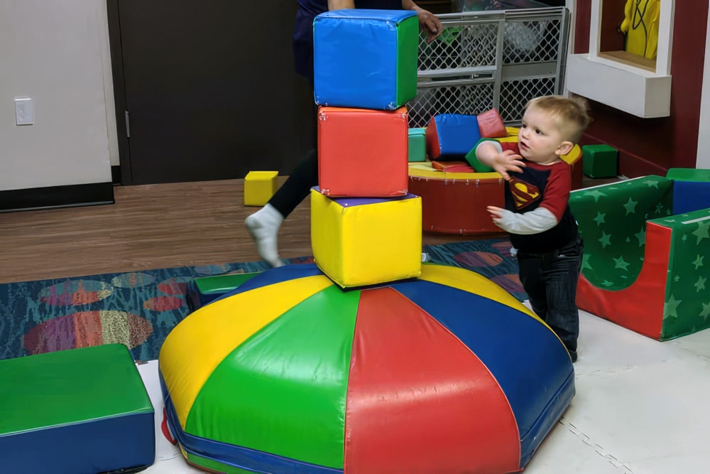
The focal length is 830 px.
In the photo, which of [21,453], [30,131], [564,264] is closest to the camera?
[21,453]

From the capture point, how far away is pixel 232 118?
15.8ft

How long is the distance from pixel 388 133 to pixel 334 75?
204 mm

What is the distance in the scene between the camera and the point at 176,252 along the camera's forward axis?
364 cm

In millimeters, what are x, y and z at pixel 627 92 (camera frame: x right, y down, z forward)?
(1413, -748, 4309)

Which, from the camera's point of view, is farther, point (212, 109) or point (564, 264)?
point (212, 109)

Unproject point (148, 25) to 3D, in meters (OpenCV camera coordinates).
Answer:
(-1.13, -1.15, 4.53)

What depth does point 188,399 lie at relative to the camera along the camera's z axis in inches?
78.7

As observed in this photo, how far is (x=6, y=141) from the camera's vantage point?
13.7 ft

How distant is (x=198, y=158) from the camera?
4.80 m

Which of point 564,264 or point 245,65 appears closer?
point 564,264

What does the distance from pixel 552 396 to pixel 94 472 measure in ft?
3.69

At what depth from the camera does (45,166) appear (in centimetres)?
427

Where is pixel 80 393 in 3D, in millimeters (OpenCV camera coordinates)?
(-655, 373, 1982)

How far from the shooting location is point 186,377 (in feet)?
6.75

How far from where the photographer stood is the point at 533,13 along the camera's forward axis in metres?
4.66

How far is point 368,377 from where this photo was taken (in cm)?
192

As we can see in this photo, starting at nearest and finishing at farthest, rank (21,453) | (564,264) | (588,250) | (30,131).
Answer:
(21,453) < (564,264) < (588,250) < (30,131)

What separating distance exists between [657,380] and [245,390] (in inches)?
48.9

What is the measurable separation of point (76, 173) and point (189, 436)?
2.71m

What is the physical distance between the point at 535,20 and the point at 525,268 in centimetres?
261

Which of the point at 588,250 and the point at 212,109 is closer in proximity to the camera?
the point at 588,250

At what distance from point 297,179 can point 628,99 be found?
2323 mm
